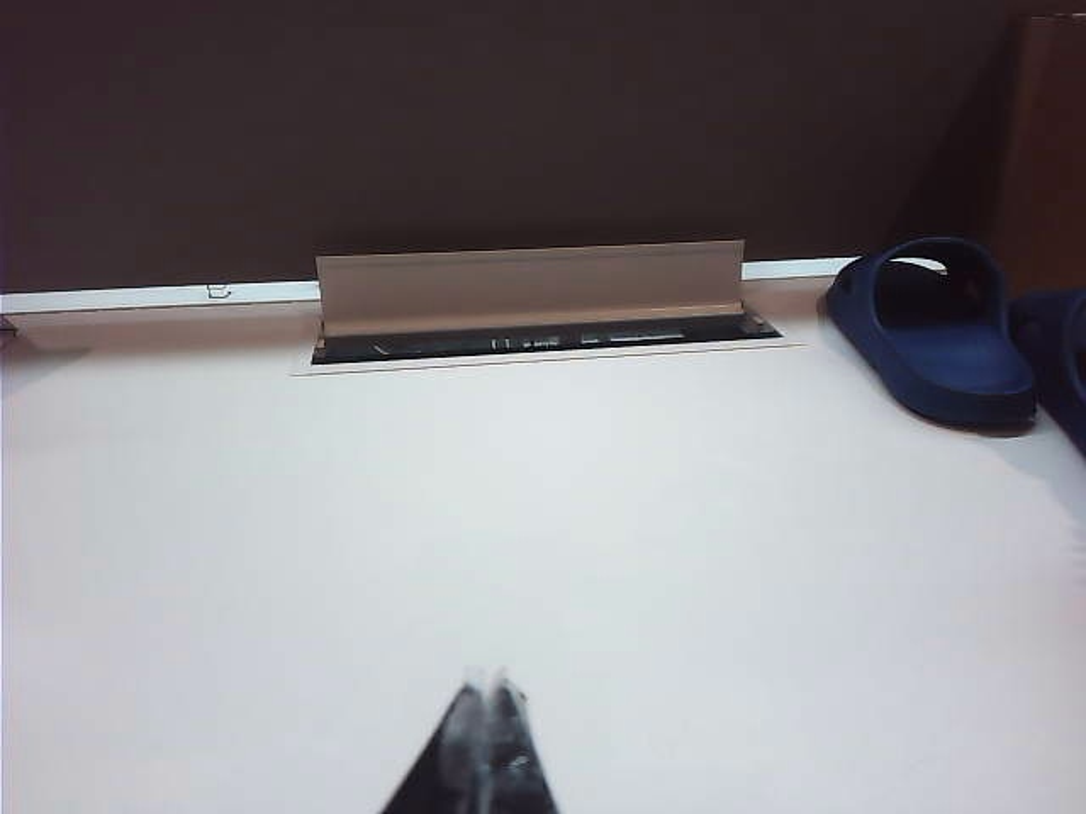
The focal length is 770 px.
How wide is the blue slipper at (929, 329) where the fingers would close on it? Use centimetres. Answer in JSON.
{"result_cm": 10.0}

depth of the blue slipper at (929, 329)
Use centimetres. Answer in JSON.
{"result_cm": 55.3}

